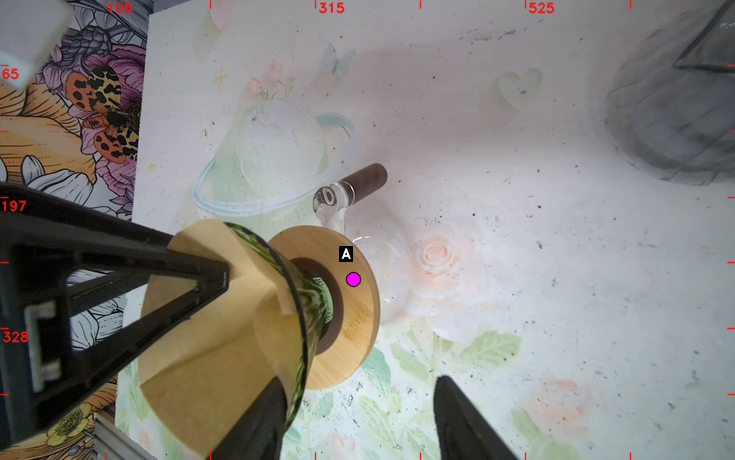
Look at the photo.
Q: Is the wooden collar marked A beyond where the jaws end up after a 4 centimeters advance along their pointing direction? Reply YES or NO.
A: YES.
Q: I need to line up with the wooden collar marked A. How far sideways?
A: 0.2 centimeters left.
